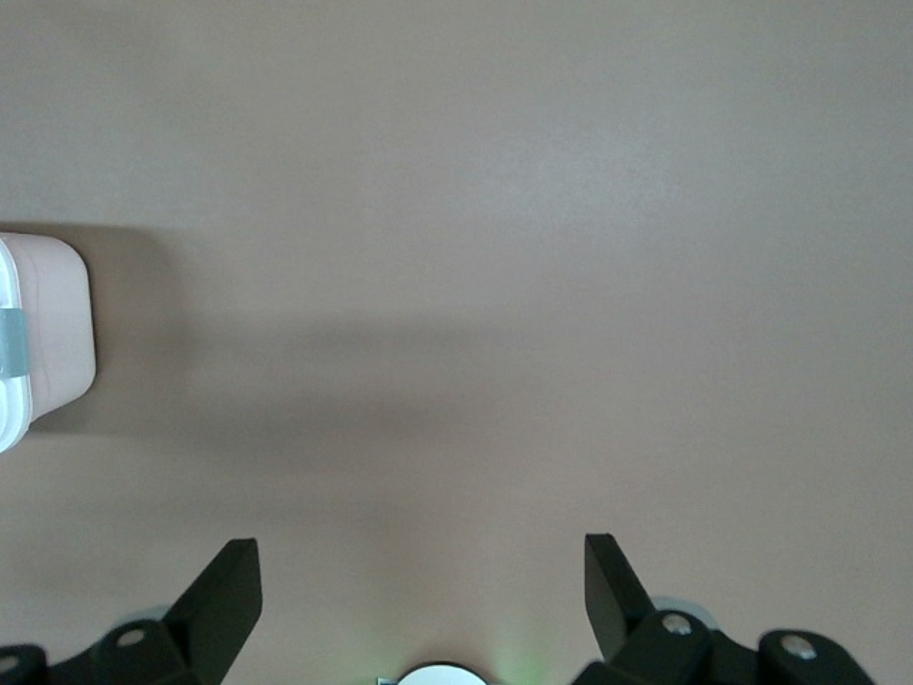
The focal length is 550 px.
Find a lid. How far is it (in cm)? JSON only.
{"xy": [14, 336], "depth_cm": 50.7}
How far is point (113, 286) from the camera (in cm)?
65.2
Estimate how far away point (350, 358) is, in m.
0.653
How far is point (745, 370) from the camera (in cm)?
62.7
